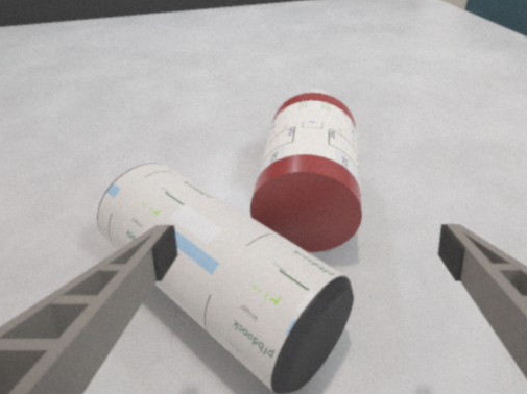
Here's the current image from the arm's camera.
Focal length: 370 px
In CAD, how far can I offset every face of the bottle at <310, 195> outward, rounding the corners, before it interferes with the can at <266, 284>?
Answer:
0.5 cm
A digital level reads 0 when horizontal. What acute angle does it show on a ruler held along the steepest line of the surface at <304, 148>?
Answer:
4 degrees
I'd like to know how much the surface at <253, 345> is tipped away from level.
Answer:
62 degrees
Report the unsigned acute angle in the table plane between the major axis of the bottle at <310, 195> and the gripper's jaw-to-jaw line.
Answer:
86 degrees
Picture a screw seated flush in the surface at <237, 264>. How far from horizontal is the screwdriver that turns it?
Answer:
74 degrees
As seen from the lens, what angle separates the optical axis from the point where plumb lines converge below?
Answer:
48 degrees
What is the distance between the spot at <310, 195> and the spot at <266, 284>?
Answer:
6.1 cm
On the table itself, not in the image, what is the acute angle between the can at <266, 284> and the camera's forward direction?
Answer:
43 degrees
